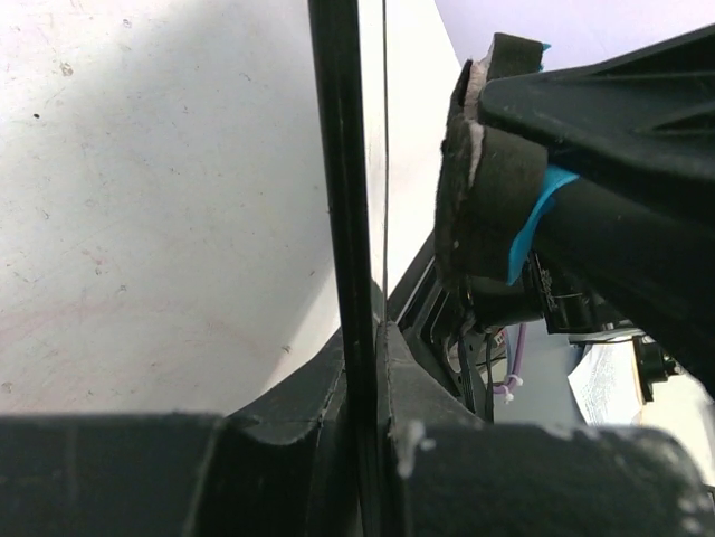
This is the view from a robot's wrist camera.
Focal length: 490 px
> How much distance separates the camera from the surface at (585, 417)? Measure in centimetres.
66.4 centimetres
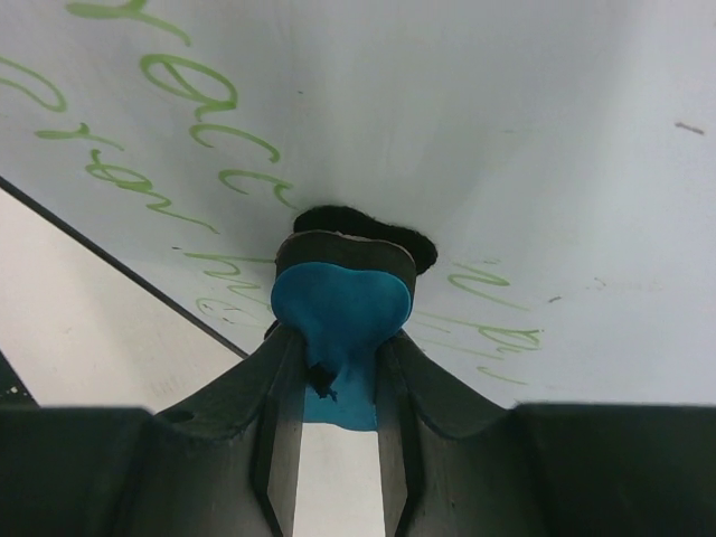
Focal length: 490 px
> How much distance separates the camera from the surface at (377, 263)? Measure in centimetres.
11.5 centimetres
